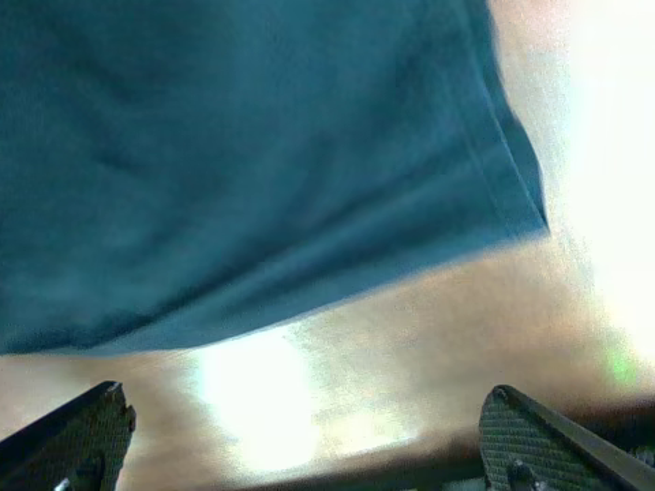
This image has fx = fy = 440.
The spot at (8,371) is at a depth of 34 cm.
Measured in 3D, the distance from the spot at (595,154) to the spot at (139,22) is 20 cm.
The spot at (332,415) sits 31 cm from the camera.
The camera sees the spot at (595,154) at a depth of 19 cm.
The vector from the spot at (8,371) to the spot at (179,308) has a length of 19 cm.
